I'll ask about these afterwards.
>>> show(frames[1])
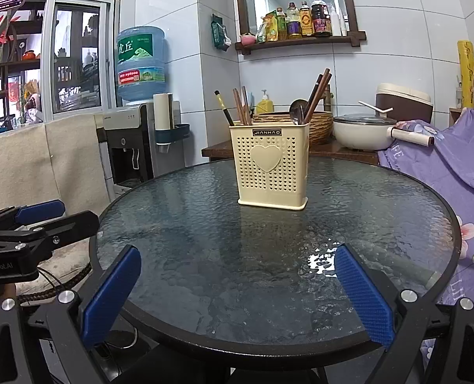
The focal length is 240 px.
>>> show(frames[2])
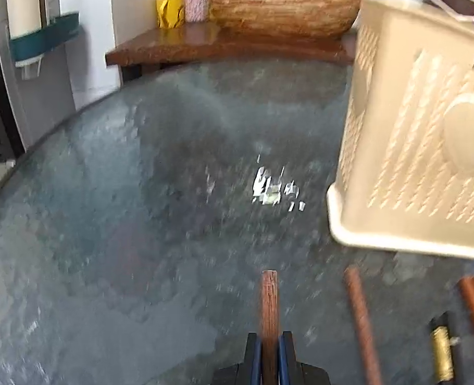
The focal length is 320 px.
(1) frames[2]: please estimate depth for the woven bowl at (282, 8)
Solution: Close to 0.605 m.
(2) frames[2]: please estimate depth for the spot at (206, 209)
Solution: Its depth is about 0.236 m.
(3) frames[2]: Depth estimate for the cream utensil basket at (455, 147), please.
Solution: It's roughly 0.145 m from the lens.
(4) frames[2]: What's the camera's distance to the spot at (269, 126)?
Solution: Roughly 0.340 m from the viewpoint.
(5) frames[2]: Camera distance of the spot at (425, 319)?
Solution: About 0.160 m.
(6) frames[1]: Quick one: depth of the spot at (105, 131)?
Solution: 1.125 m, roughly.
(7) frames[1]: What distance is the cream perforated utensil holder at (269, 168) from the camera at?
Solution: It's roughly 0.434 m from the lens.
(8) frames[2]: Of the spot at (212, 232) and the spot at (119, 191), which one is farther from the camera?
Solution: The spot at (119, 191) is deeper.
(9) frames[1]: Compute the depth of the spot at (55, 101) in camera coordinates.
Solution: Depth: 0.909 m.
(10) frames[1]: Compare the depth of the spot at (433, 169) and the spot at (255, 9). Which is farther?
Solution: The spot at (255, 9) is further away.
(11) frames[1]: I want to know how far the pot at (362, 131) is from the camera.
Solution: It's roughly 0.800 m from the lens.
